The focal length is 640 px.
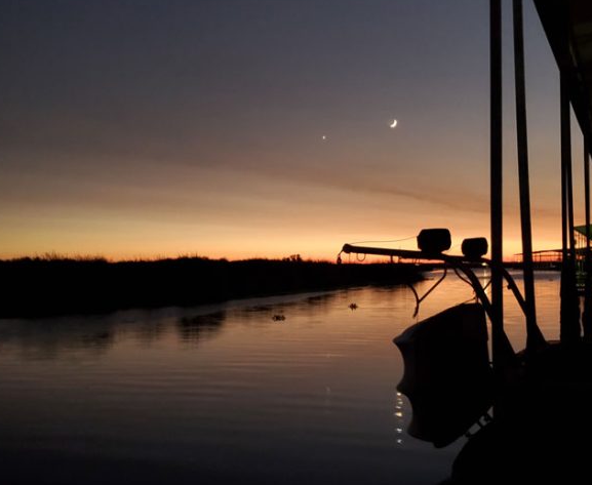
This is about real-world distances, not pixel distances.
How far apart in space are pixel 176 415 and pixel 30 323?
53.7 feet

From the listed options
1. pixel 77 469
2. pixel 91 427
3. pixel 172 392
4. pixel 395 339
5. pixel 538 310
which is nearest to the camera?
pixel 395 339

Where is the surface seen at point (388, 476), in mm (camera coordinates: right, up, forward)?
(936, -2370, 6505)

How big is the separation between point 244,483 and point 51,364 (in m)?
9.13

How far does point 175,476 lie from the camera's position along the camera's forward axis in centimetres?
653

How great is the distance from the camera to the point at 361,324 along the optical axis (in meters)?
24.0

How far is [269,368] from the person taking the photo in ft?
44.3

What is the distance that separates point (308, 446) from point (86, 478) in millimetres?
2490

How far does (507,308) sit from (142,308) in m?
18.7

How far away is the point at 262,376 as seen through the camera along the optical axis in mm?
12473

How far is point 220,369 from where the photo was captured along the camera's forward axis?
43.5 ft

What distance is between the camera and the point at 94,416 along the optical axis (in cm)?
910

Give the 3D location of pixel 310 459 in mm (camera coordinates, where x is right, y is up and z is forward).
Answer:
(157, -2375, 7010)

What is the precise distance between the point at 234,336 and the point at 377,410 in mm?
10230

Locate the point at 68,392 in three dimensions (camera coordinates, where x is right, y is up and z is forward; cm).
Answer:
(-388, -255, 1092)

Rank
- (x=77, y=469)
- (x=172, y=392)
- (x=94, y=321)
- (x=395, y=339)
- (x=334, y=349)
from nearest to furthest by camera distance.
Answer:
(x=395, y=339) < (x=77, y=469) < (x=172, y=392) < (x=334, y=349) < (x=94, y=321)

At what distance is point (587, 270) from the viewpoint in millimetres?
9005

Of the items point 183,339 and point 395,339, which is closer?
point 395,339

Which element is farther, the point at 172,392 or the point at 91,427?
the point at 172,392

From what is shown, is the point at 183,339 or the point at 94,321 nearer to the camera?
the point at 183,339

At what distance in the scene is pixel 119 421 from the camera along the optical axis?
878 centimetres

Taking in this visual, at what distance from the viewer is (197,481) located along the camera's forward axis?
6386mm

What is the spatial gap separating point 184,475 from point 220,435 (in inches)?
60.5
